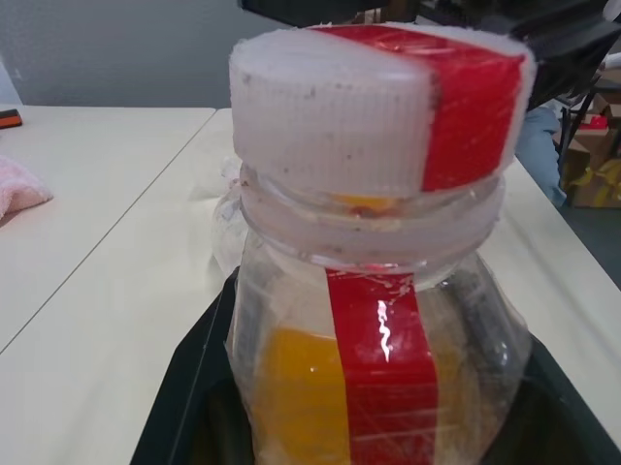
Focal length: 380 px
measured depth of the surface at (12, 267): 11.8 inches
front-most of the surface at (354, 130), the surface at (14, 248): The surface at (354, 130)
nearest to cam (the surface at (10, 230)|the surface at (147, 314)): The surface at (147, 314)
